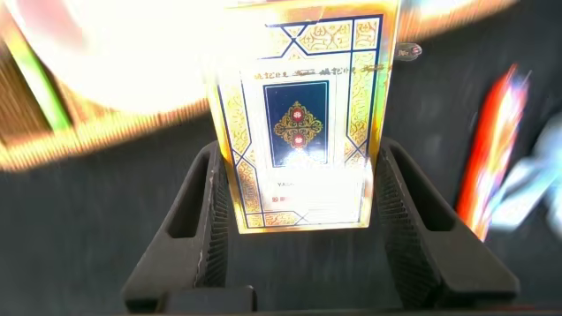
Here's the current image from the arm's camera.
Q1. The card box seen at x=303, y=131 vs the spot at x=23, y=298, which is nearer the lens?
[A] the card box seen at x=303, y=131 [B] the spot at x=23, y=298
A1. [A]

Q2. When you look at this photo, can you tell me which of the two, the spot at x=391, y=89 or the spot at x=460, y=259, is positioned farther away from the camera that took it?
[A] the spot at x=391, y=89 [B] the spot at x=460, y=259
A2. [A]

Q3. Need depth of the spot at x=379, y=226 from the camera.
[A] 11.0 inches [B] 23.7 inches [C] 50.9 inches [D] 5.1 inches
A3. [A]

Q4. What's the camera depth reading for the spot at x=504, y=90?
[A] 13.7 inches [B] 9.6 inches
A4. [B]

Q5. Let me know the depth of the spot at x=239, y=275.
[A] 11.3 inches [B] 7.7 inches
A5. [A]

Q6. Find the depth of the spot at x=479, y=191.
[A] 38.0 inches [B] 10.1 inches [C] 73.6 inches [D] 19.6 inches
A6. [B]

